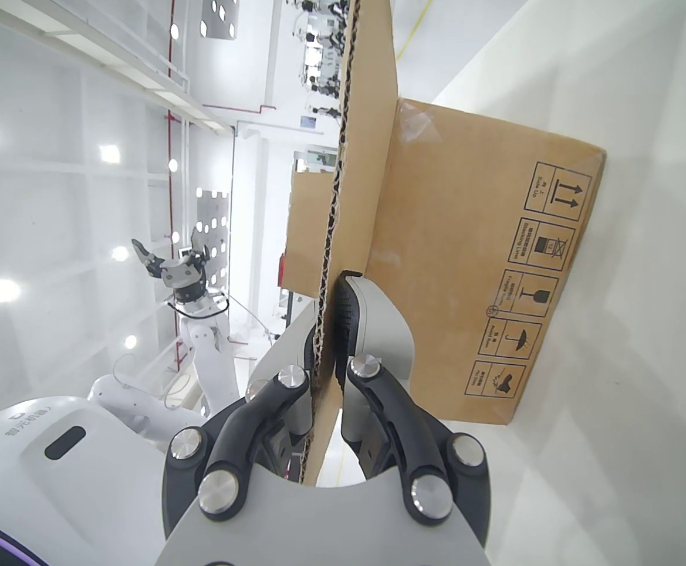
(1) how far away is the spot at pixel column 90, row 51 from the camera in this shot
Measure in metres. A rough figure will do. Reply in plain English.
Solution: About 3.2 m from the camera.
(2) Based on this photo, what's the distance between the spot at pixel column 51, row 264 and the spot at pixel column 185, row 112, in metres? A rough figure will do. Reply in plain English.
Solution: roughly 3.5 m
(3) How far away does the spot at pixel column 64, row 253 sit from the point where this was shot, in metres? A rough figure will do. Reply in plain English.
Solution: 3.6 m, roughly.
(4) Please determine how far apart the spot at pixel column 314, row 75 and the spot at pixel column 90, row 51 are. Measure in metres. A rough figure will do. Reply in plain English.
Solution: The distance is about 3.2 m.
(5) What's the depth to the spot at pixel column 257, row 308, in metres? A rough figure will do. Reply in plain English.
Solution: Roughly 6.6 m.
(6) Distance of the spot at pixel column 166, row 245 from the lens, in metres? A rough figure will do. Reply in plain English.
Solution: Around 5.6 m.
